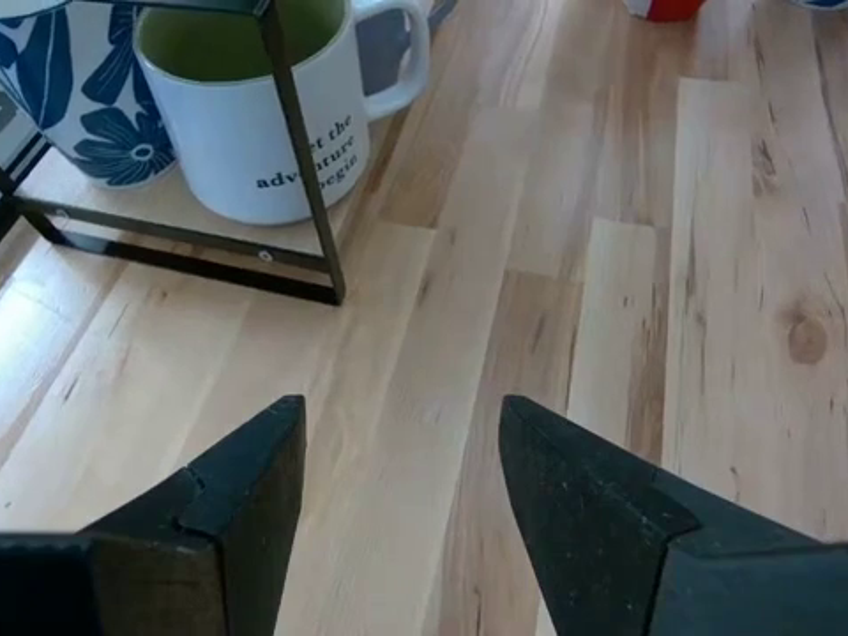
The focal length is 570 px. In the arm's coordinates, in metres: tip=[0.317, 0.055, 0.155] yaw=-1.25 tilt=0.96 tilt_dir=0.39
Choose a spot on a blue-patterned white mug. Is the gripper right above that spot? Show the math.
Blue-patterned white mug: pixel (50, 45)
Spot straight below the gripper: (424, 586)
Offset right in the image ≈ -0.140 m
Offset up in the image ≈ 0.184 m
Image right, in the arm's axes = (cos(yaw), sin(yaw)) = (cos(-1.25), sin(-1.25)) = (0.315, -0.949)
Image up, in the arm's axes = (-sin(yaw), cos(yaw)) = (0.949, 0.315)
Move = offset right × image right + offset up × image up = -0.140 × (0.315, -0.949) + 0.184 × (0.949, 0.315) = (0.131, 0.191) m
Target = tip + move = (0.317, 0.055) + (0.131, 0.191) = (0.448, 0.246) m
Length of the move = √(0.131² + 0.191²) = 0.232 m
Lined up (within 0.02 m)? 0.232 ≥ 0.02, so no
